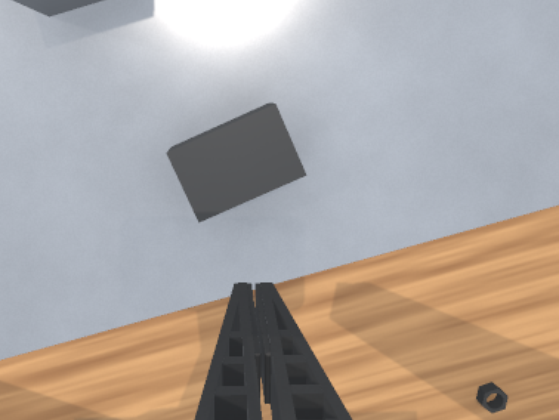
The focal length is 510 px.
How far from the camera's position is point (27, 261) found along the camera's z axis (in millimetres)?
194

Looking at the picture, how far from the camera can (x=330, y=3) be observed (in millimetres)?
185

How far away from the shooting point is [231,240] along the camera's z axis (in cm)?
20.2

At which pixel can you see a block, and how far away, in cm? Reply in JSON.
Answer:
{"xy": [235, 161], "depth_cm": 17.5}

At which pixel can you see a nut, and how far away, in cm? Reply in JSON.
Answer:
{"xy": [496, 402], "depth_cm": 22.9}

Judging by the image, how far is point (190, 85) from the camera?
186 mm

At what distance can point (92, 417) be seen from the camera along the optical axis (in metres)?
0.21
